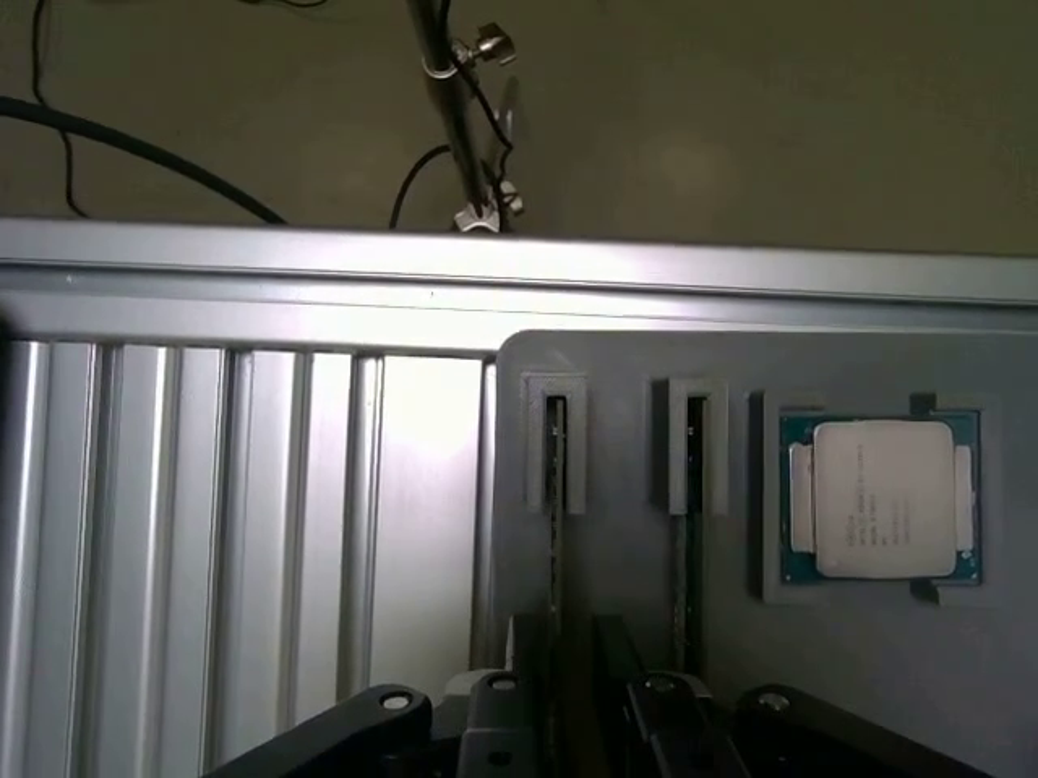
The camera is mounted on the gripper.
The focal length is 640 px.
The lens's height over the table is 193 mm.
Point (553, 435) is 17 mm above the table.
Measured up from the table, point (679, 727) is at 106 mm.
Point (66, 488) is 0 mm above the table.
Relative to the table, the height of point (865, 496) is 22 mm.
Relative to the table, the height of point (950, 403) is 17 mm.
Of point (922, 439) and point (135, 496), point (135, 496) is lower.
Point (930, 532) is 22 mm above the table.
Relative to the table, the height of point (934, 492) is 22 mm.
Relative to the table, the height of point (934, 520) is 22 mm.
